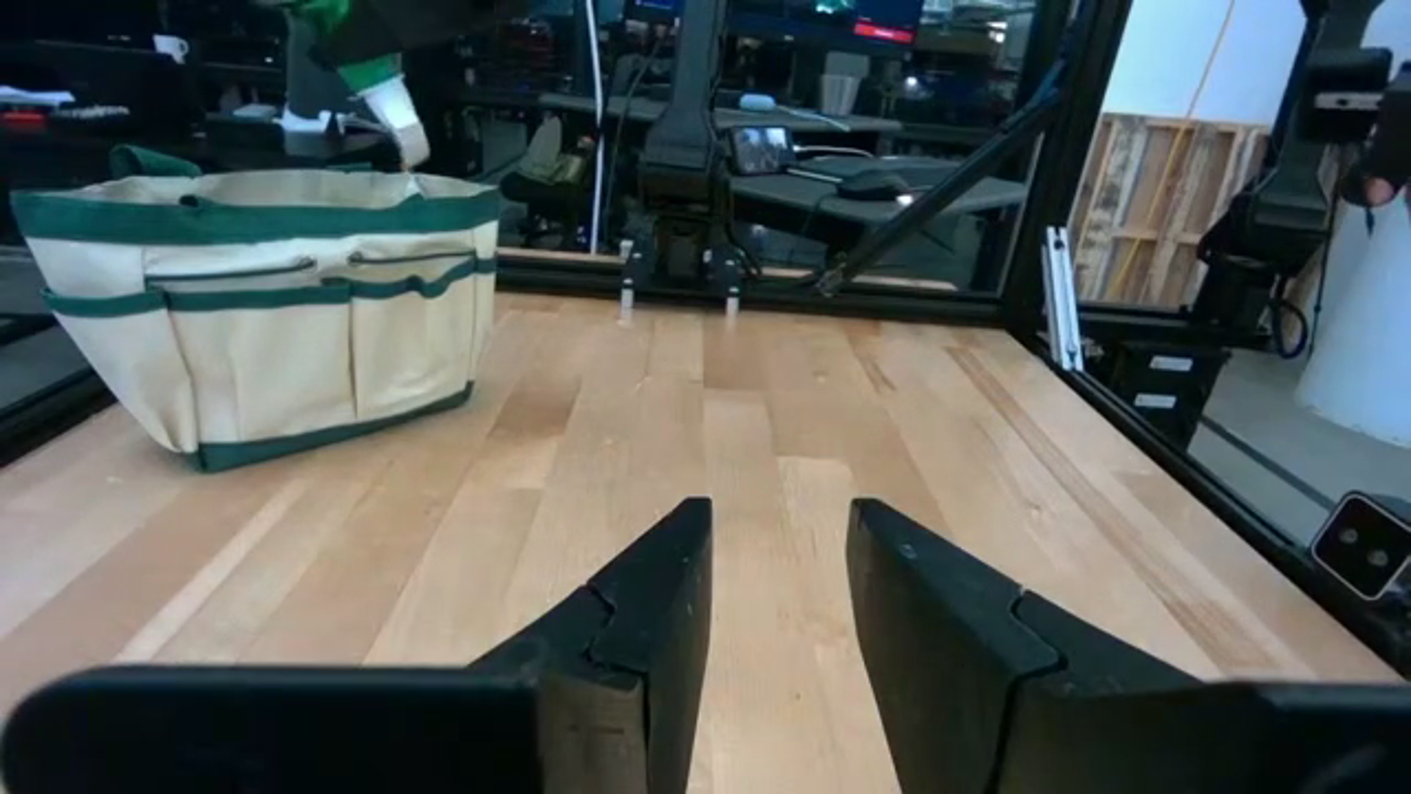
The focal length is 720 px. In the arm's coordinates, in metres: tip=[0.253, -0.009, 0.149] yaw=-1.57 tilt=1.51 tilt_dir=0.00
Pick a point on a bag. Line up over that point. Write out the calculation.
Bag: at (272, 296)
Where the gripper would land: below the picture
Error right in the picture ≈ -0.243 m
Error up in the picture ≈ 0.275 m
Picture right, in the arm's axes = (cos(yaw), sin(yaw)) = (cos(-1.57), sin(-1.57)) = (0.001, -1.000)
Picture up, in the arm's axes = (-sin(yaw), cos(yaw)) = (1.000, 0.001)
Move = error right * picture right + error up * picture up = -0.243 * (0.001, -1.000) + 0.275 * (1.000, 0.001) = (0.275, 0.243) m
Goal = tip + move = (0.253, -0.009) + (0.275, 0.243) = (0.528, 0.234) m
Distance to move = sqrt(0.275^2 + 0.243^2) = 0.367 m
Lined up already (within 0.02 m)? 0.367 >= 0.02, so no
